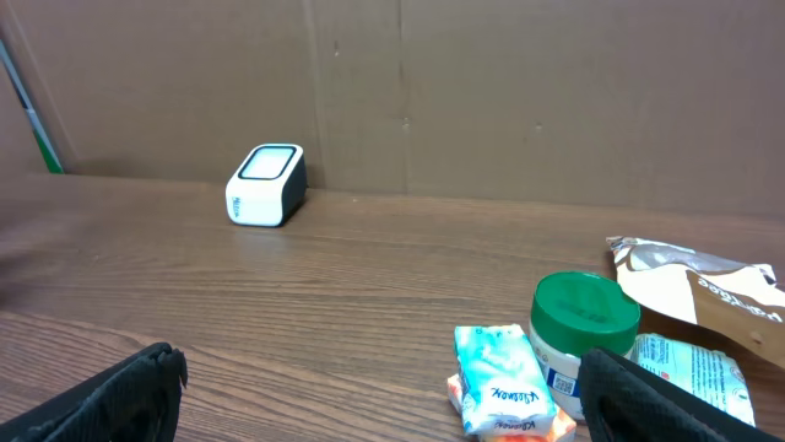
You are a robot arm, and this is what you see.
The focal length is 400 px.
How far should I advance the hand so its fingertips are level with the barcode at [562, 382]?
Around 12.3 cm.

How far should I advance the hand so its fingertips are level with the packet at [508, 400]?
Around 10.1 cm.

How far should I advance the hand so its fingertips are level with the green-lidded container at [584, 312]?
Around 14.0 cm.

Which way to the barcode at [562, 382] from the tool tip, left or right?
Right.

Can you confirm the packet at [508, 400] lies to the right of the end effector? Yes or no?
Yes.

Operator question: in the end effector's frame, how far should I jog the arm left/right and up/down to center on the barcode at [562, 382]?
11.4 cm right / 13.6 cm down.

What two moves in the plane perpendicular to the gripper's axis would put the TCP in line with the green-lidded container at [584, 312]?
12.7 cm right / 9.2 cm down.

